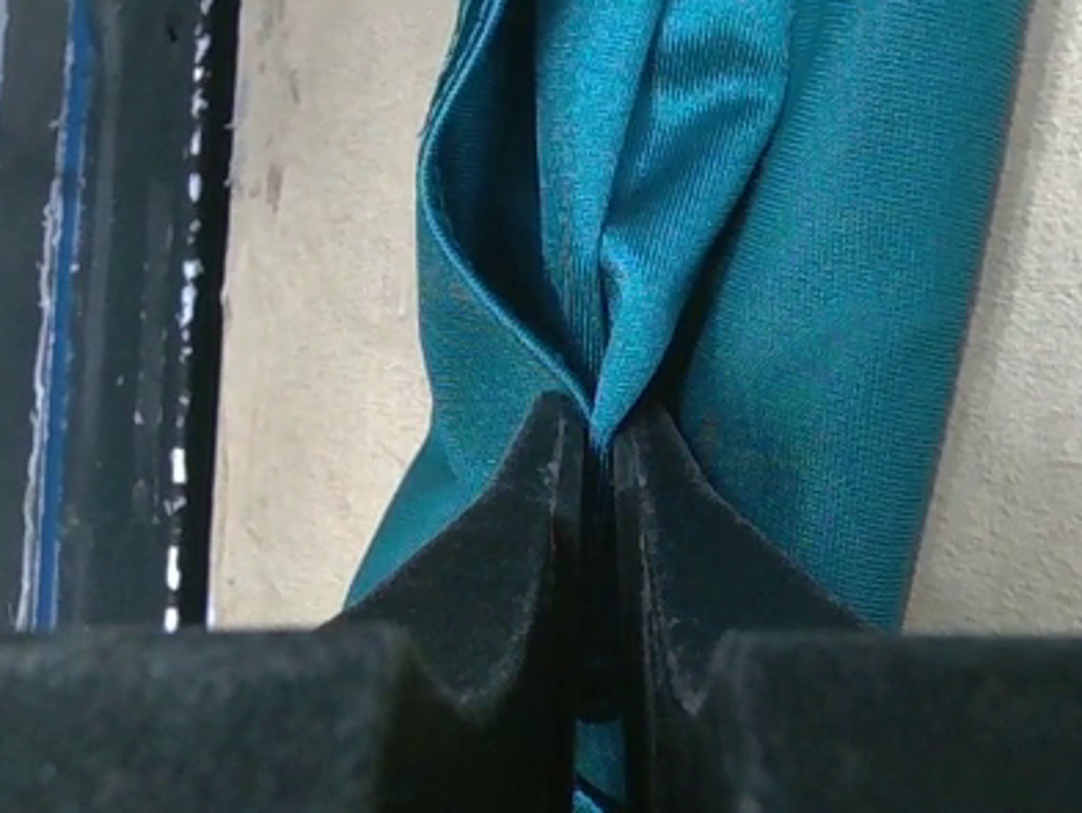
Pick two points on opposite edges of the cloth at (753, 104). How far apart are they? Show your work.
Real size ≈ 6.1 cm
Opposite edges: (446, 65), (1003, 136)
Apparent size = √((1003 - 446)² + (136 - 65)²) = 562 px
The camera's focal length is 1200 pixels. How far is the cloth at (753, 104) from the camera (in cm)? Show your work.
Depth = focal length · real size / apparent size = 1200 · 6.1 / 562 = 13.0 cm
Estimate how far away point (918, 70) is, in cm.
12.0
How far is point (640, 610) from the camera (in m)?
0.081
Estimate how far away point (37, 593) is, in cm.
28.2
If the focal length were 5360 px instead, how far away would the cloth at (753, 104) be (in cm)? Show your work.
Depth = focal length · real size / apparent size = 5360 · 6.1 / 562 = 58.2 cm
